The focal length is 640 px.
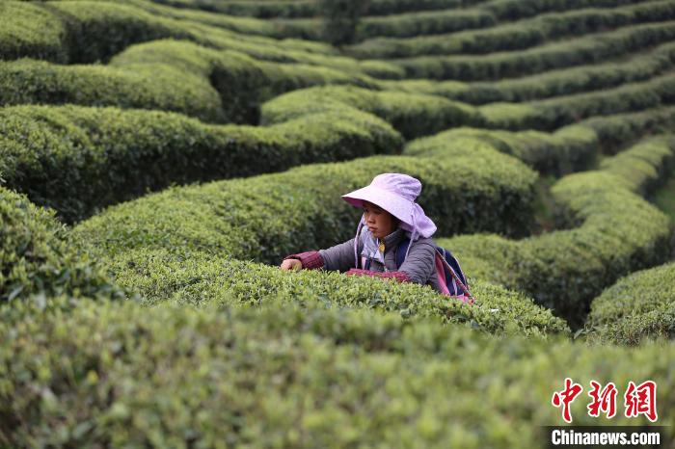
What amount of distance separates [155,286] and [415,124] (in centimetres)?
1583

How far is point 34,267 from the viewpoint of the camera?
3697mm

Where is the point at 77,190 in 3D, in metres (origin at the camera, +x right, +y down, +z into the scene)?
(-3.40, -0.45, 8.38)

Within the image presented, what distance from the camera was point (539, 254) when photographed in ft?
37.9

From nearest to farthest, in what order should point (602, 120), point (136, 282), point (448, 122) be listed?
point (136, 282), point (448, 122), point (602, 120)

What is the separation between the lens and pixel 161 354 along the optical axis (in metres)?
2.80

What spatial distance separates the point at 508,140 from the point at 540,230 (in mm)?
7003

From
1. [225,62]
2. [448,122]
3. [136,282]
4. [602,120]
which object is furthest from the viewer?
[602,120]

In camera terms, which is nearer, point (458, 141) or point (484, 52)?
point (458, 141)

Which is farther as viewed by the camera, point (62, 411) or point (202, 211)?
point (202, 211)

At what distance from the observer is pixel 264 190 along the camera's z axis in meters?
9.23

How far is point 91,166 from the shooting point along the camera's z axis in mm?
8633

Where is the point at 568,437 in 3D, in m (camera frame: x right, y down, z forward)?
(0.88, 0.81, 2.43)

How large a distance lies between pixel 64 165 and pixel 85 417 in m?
6.16

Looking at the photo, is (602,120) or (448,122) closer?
(448,122)

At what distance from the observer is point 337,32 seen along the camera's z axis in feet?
113

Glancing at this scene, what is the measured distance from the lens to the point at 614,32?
4128 cm

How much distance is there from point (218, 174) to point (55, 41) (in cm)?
479

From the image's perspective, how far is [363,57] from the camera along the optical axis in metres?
34.5

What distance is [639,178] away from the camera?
24.9 metres

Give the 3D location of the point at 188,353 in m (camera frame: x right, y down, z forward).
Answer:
(-0.66, 0.57, 2.84)

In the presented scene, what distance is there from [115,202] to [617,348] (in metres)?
7.59

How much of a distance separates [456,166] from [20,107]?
27.8 ft
